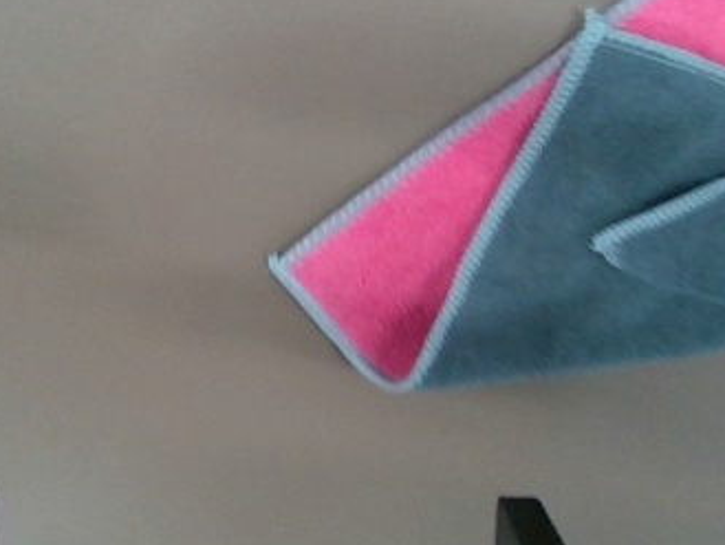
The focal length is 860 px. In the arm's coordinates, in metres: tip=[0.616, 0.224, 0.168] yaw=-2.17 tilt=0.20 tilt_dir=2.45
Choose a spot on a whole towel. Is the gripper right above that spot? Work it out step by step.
Whole towel: pixel (657, 210)
Going straight down, the gripper lands at: (284, 222)
Error right in the picture ≈ 0.134 m
Error up in the picture ≈ 0.009 m
Picture right, in the arm's axes = (cos(yaw), sin(yaw)) = (cos(-2.17), sin(-2.17)) = (-0.564, -0.826)
Picture up, in the arm's axes = (-sin(yaw), cos(yaw)) = (0.826, -0.564)
Move = error right × picture right + error up × picture up = 0.134 × (-0.564, -0.826) + 0.009 × (0.826, -0.564) = (-0.068, -0.116) m
New position = tip + move = (0.616, 0.224) + (-0.068, -0.116) = (0.548, 0.108) m
Length of the move = √((-0.068)² + (-0.116)²) = 0.134 m
Lined up (within 0.02 m)? 0.134 ≥ 0.02, so no
